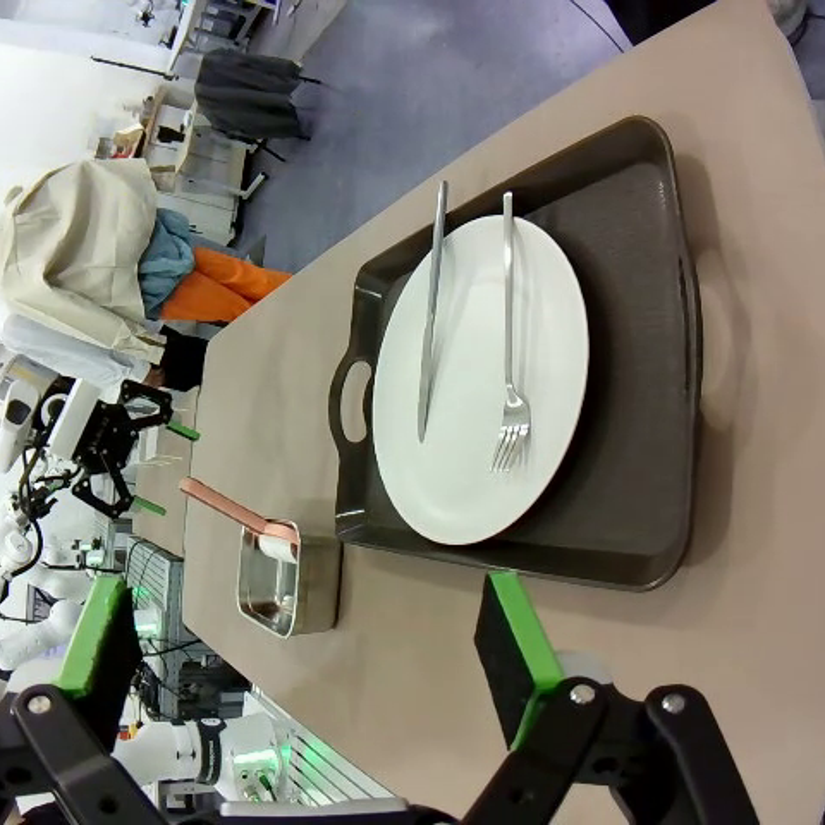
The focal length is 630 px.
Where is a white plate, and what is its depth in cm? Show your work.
Pixel: (444, 488)
Edges: (447, 544), (503, 265)
Span in the image = √((503 - 447)² + (544 - 265)²) = 285 px
Actual span ≈ 21.9 cm
Distance from the camera = focal length · actual span / span in the image = 630 · 21.9 / 285 = 48.4 cm
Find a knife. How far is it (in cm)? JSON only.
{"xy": [444, 188], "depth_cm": 50.6}
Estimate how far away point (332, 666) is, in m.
0.648
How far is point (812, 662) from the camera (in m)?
0.223
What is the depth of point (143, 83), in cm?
408.8
